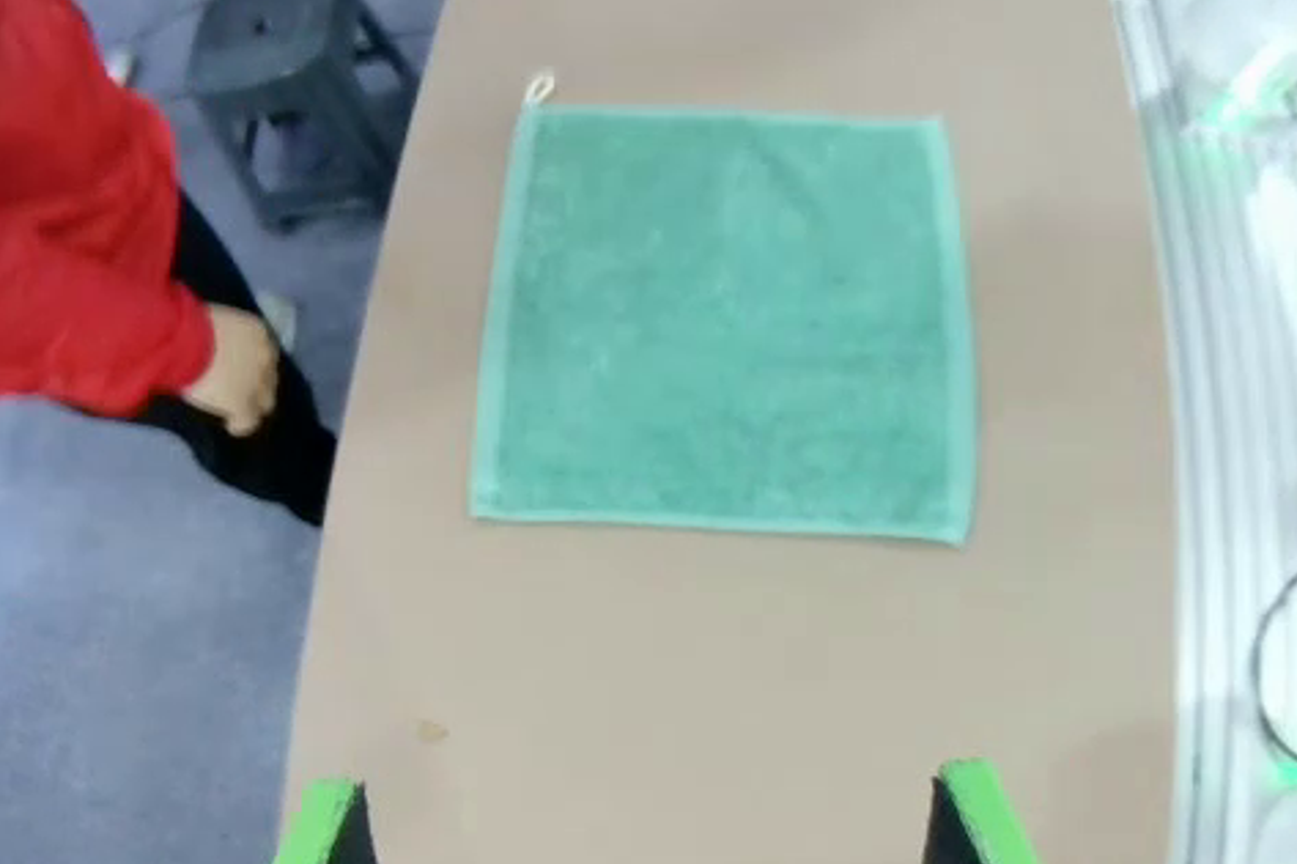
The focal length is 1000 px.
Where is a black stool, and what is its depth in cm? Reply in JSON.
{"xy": [283, 45], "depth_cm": 140.2}
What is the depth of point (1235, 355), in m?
0.795
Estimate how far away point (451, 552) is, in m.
0.674
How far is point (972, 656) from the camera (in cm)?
62.3
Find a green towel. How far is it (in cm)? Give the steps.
Position in the image: (728, 338)
Edge pixels: (489, 308), (968, 333)
Apparent size = sqrt((968 - 489)**2 + (333 - 308)**2) = 480 px
Real size ~ 34.8 cm
Distance from the camera = focal length * real size / apparent size = 1000 * 34.8 / 480 = 72.5 cm
